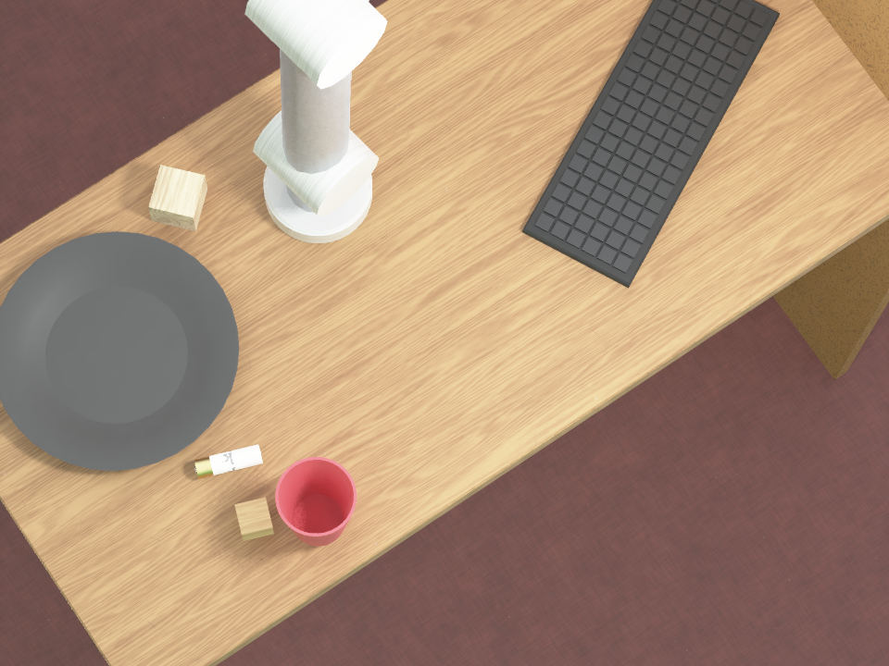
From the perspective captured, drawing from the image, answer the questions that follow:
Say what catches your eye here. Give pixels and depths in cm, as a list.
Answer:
- cup (316, 499): 309.5 cm
- battery (228, 462): 308.7 cm

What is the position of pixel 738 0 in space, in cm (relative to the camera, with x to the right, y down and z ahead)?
(32.4, -36.7, 324.4)

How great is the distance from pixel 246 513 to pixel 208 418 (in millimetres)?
113

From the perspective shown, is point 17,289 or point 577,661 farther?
point 577,661

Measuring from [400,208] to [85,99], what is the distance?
41.66 inches

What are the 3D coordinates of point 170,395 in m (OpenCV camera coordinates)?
(-0.290, 0.066, 3.122)

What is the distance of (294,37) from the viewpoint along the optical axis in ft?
8.79

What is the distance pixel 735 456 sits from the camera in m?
4.00

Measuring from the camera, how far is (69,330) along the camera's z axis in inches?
123.59

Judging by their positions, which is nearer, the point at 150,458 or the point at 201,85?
the point at 150,458

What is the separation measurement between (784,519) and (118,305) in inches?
47.10

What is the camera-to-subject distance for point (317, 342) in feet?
10.32

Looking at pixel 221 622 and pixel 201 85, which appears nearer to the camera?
pixel 221 622

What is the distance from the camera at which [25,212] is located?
4.08m

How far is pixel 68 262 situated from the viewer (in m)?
3.15

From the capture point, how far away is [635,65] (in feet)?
10.56

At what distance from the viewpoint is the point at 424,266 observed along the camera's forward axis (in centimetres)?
317.0

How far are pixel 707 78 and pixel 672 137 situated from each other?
7.9 centimetres
